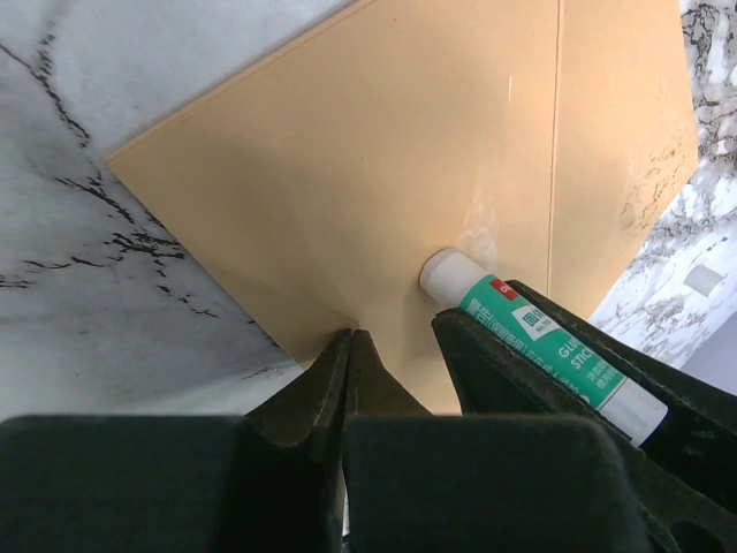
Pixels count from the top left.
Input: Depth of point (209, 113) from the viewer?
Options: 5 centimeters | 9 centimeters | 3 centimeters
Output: 9 centimeters
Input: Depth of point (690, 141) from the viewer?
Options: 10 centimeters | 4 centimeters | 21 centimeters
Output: 21 centimeters
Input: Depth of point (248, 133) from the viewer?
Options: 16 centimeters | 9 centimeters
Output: 9 centimeters
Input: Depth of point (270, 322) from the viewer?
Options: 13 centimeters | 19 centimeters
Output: 13 centimeters
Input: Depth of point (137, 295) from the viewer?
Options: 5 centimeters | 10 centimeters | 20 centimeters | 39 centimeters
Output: 10 centimeters
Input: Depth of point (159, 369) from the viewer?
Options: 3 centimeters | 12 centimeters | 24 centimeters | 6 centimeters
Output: 12 centimeters
